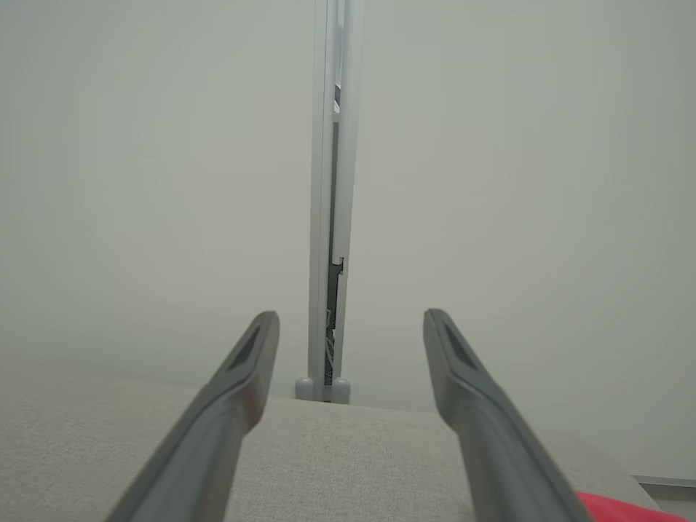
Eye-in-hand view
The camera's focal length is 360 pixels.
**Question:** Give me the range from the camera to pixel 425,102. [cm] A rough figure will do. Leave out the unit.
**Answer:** 61

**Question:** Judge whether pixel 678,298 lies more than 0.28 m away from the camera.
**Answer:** yes

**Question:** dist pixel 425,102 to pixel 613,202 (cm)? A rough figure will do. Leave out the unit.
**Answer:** 37

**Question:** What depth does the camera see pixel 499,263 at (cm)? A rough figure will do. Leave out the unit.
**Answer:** 66

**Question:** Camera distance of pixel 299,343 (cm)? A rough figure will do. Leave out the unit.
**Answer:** 73

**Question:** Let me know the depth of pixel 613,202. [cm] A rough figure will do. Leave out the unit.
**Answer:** 62

